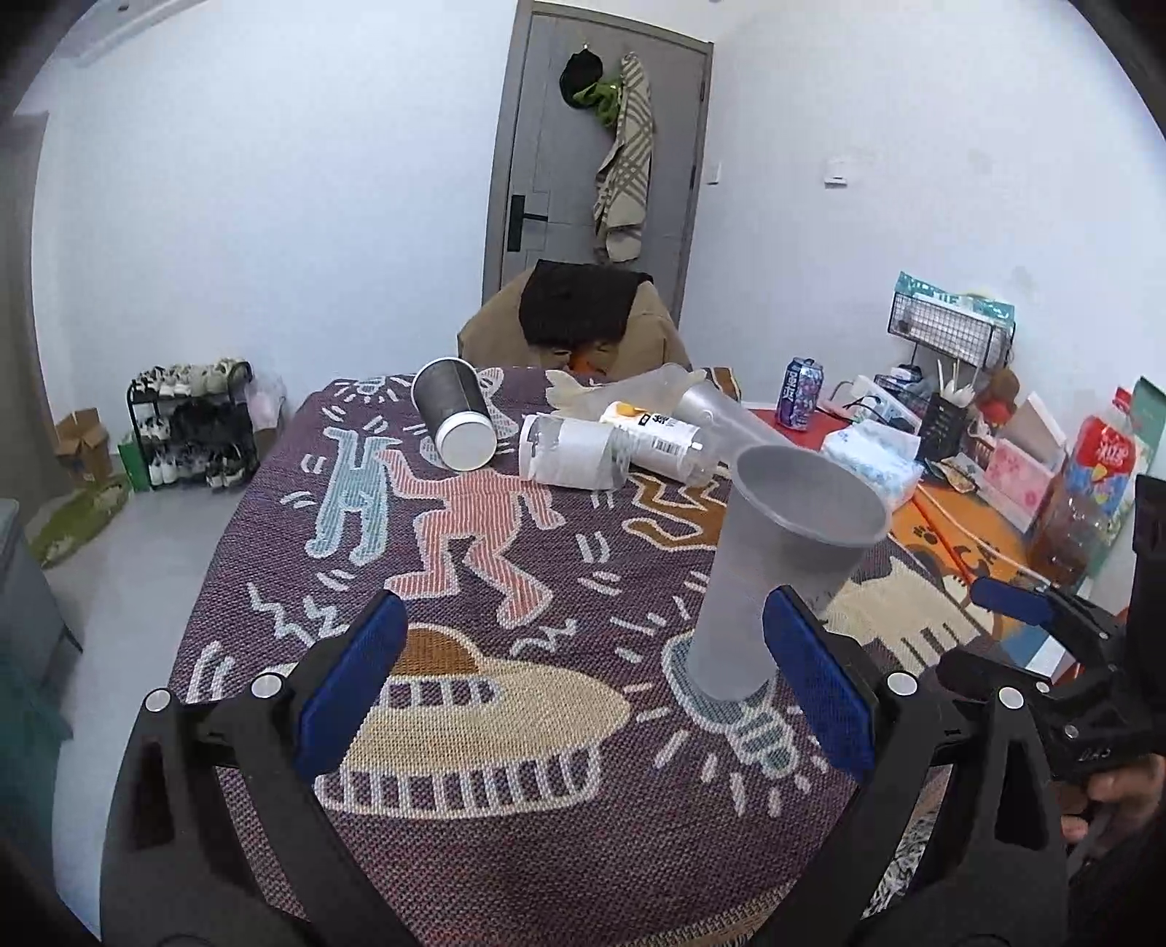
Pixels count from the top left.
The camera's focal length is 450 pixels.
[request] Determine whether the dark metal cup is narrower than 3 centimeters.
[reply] nope
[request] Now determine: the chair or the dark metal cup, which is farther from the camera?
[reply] chair
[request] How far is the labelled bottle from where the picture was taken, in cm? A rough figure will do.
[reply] 46
